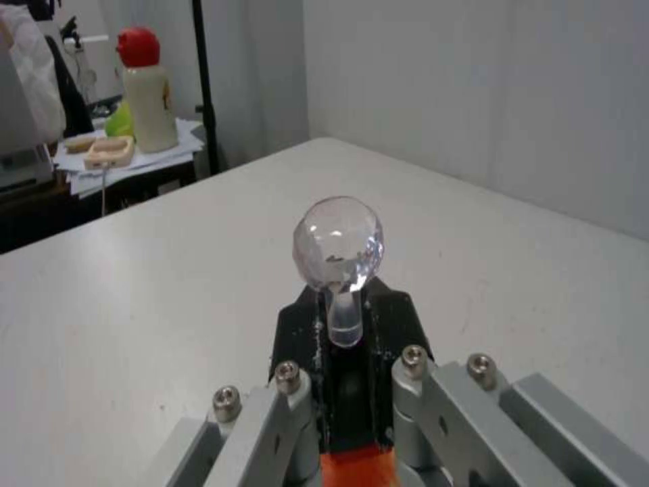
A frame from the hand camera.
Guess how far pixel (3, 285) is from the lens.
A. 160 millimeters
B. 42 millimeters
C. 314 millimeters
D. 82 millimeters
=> C
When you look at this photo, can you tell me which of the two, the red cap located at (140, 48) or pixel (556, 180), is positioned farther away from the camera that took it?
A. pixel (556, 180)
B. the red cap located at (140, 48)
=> B
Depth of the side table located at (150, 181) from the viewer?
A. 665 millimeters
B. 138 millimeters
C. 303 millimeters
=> A
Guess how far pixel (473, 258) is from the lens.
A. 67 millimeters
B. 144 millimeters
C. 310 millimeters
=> C
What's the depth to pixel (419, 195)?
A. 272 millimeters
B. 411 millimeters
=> B
